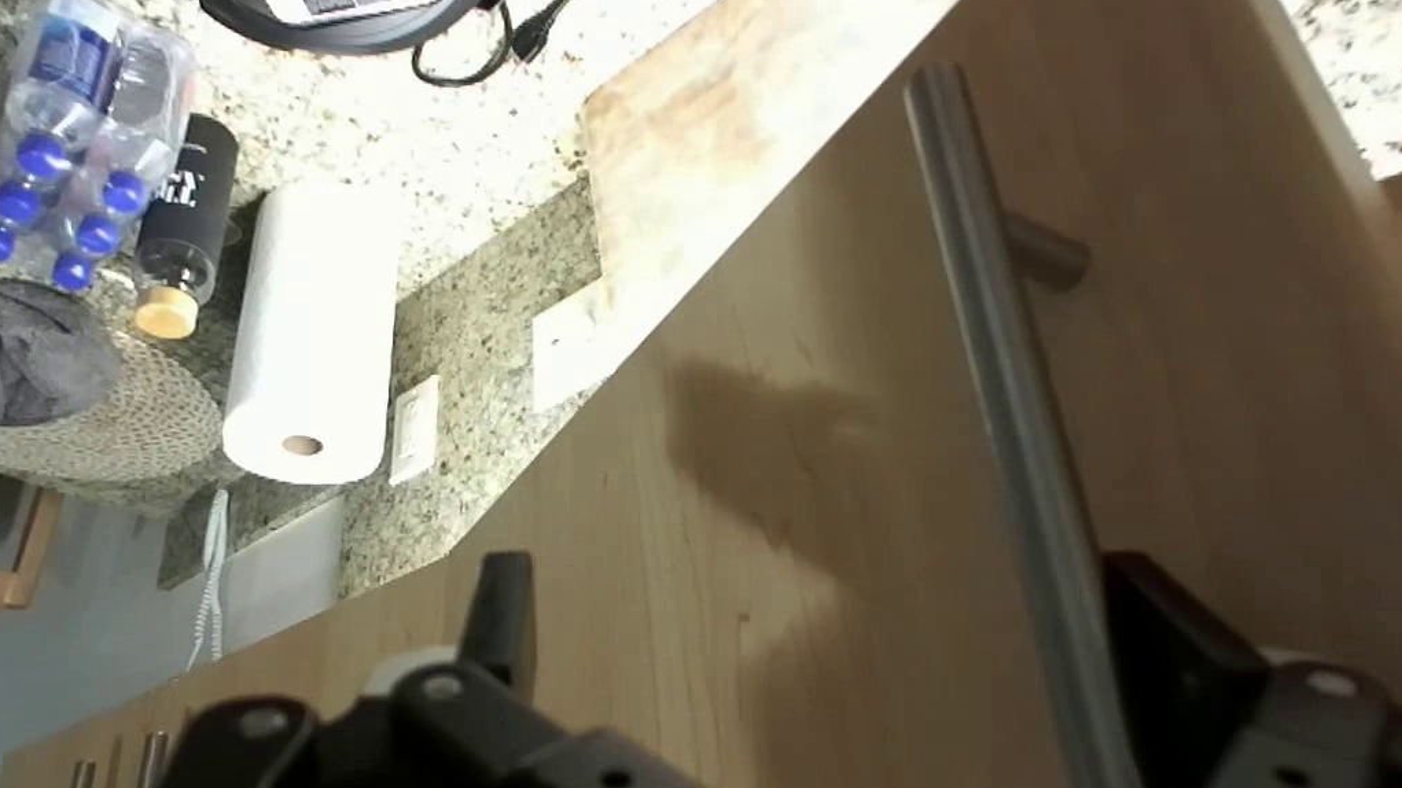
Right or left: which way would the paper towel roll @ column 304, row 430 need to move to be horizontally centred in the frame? Right.
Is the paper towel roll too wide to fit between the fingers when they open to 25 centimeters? No.
